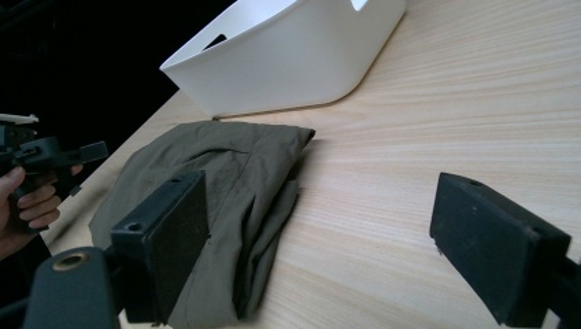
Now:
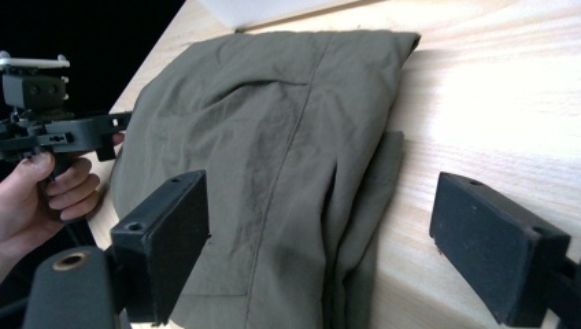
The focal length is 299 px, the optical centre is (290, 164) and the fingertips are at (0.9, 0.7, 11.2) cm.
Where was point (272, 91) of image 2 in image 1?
[227, 155]
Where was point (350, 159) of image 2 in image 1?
[262, 193]
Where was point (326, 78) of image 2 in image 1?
[259, 150]
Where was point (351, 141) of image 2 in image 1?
[264, 183]
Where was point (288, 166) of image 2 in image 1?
[229, 197]
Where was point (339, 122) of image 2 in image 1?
[260, 173]
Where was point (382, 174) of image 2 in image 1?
[283, 204]
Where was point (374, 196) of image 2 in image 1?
[277, 216]
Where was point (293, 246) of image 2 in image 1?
[224, 241]
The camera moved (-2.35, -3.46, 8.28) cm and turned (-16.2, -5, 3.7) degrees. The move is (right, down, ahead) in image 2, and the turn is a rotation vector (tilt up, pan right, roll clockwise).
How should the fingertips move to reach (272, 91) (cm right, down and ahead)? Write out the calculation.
In image 1: (227, 155)
Lens distortion: small
With the camera's turn undone = (227, 155) rotated by (16.2, 5, -3.7) degrees = (248, 72)
Disparity in x = 248 - 272 = -24 px
Pixels from centre = 248 - 290 = -42 px
Depth = (focal length * move right - pixels from centre * move ahead) / disparity = (299 * (-2.35) - (-42) * 8.28) / (-24) = (-702.65 - (-347.76)) / (-24) = -354.89 / (-24) = 14.8 cm
Right of the camera = (x - centre x) * depth / focal length = (272 - 290) * 14.8 / 299 = -0.9 cm
Down from the camera = (y - centre y) * depth / focal length = (91 - 164) * 14.8 / 299 = -3.6 cm
From the fingertips = (right, down, depth) - fingertips = (-0.9, -3.6, 14.8) - (0.9, 0.7, 11.2) = (-1.8, -4.3, 3.6) cm
If I closed now, would that point be between the fingertips? no
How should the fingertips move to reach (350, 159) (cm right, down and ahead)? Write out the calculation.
In image 1: (262, 193)
Lens distortion: small
With the camera's turn undone = (262, 193) rotated by (16.2, 5, -3.7) degrees = (287, 109)
Disparity in x = 287 - 350 = -63 px
Pixels from centre = 287 - 290 = -3 px
Depth = (focal length * move right - pixels from centre * move ahead) / disparity = (299 * (-2.35) - (-3) * 8.28) / (-63) = (-702.65 - (-24.84)) / (-63) = -677.81 / (-63) = 10.8 cm
Right of the camera = (x - centre x) * depth / focal length = (350 - 290) * 10.8 / 299 = 2.2 cm
Down from the camera = (y - centre y) * depth / focal length = (159 - 164) * 10.8 / 299 = -0.2 cm
From the fingertips = (right, down, depth) - fingertips = (2.2, -0.2, 10.8) - (0.9, 0.7, 11.2) = (1.3, -0.9, -0.4) cm
If I closed now, would that point be between the fingertips? yes
